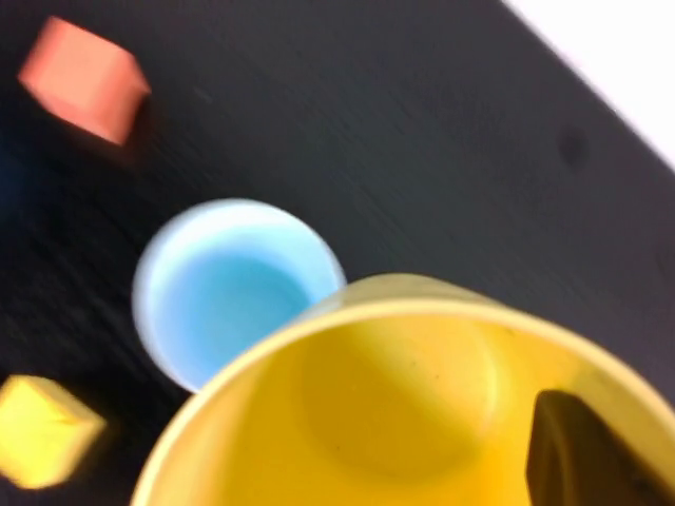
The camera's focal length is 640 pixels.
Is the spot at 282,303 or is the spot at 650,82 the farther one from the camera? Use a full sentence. Given the spot at 282,303 and the spot at 650,82, the farther one from the lens is the spot at 650,82.
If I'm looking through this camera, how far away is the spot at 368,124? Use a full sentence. The image puts the spot at 368,124 at a depth of 36.7 centimeters.
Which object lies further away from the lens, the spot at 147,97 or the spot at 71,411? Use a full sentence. Measured from the camera, the farther of the spot at 147,97 and the spot at 71,411 is the spot at 147,97.
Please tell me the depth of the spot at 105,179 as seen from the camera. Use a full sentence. Looking through the camera, the spot at 105,179 is about 34.9 centimeters away.
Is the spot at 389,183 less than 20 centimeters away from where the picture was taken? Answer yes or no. no
